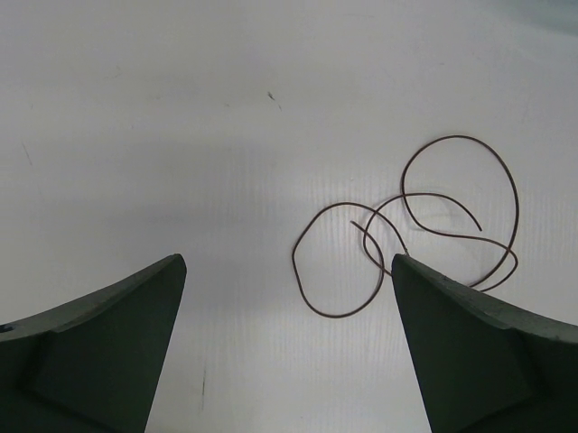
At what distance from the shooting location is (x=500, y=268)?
28.5cm

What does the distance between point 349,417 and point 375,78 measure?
270 millimetres

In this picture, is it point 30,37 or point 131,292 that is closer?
point 131,292

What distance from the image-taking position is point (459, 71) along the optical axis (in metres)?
0.275

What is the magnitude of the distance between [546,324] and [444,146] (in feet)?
0.742

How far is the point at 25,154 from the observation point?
0.260 metres

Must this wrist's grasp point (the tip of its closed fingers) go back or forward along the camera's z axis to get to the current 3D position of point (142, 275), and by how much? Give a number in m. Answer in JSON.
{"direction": "back", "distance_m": 0.033}

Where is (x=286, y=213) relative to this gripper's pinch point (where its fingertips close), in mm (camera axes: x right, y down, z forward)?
(-2, -24, 123)

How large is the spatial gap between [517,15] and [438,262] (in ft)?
0.668

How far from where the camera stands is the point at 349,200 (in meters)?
0.275

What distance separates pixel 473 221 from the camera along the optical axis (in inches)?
11.10

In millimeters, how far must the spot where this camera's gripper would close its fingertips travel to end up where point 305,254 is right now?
127

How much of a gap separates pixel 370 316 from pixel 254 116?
0.180 m

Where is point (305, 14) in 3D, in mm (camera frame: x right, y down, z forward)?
(11, -157, 266)

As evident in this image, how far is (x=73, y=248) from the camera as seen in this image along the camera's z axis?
0.869 ft

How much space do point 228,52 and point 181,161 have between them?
0.292 ft

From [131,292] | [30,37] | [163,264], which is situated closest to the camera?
[131,292]

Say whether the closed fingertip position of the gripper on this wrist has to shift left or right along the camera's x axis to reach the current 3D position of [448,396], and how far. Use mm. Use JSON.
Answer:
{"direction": "right", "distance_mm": 45}

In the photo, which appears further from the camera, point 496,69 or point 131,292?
point 496,69

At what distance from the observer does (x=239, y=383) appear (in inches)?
10.93

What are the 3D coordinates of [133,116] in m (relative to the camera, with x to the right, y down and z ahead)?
(-0.118, -0.079, 0.263)

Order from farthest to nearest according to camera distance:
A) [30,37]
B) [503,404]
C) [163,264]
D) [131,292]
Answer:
[30,37] > [163,264] > [131,292] > [503,404]

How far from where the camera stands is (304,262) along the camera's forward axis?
27.5cm

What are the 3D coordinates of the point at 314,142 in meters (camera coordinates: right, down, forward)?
(0.018, -0.061, 0.271)

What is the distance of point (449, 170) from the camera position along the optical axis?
0.914 feet

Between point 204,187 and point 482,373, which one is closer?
point 482,373

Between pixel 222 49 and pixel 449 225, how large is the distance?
0.728 feet
